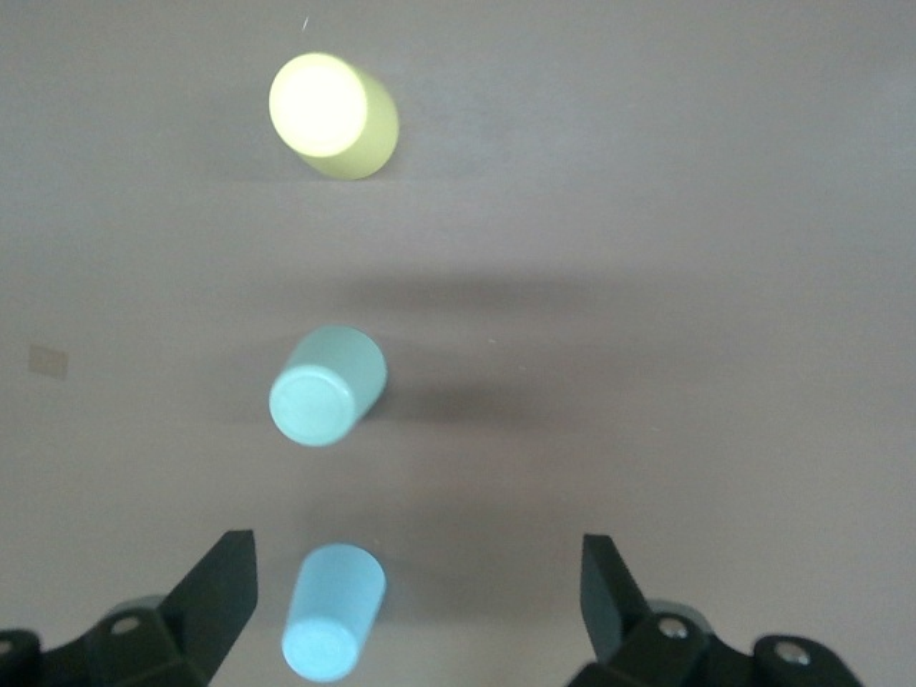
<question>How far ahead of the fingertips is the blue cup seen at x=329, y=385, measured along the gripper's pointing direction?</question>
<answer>around 19.1 cm</answer>
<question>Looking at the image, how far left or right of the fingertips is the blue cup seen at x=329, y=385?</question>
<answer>7.1 cm to the left</answer>
